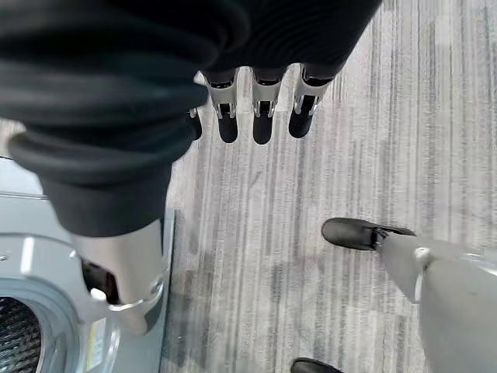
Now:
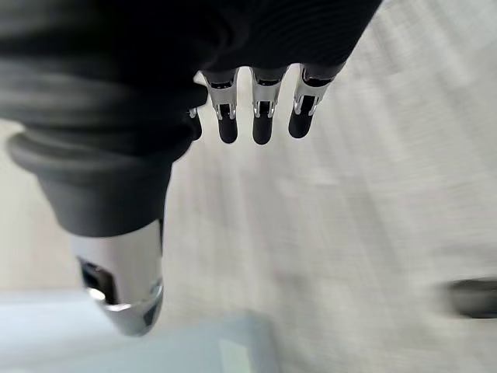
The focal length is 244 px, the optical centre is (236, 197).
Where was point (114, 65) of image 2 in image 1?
on the gripper
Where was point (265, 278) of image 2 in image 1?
[210, 184]
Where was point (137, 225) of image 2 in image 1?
on the gripper
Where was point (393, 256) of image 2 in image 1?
[326, 185]
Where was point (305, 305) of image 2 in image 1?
[240, 212]
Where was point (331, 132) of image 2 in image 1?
hidden
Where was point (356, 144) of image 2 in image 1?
hidden
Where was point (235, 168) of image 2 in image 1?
hidden
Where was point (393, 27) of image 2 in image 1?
out of view
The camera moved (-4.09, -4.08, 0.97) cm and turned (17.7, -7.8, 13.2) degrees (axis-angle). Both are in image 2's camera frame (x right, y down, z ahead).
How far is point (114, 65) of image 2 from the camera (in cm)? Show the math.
In image 1: it moves with the camera, so can't triangulate
Depth ~ 4.4 cm
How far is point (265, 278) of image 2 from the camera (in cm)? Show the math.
In image 1: (210, 184)
Lens distortion: small
Corrected for the turn = (210, 184) rotated by (-17.7, 7.8, -13.2) degrees = (250, 263)
Shift in x = 250 - 265 = -15 px
Pixels from centre = 250 - 236 = 14 px
Depth = (focal length * move right - pixels from centre * move ahead) / shift = (244 * (-4.09) - 14 * 0.97) / (-15) = (-997.96 - 13.58) / (-15) = -1011.54 / (-15) = 67.4 cm
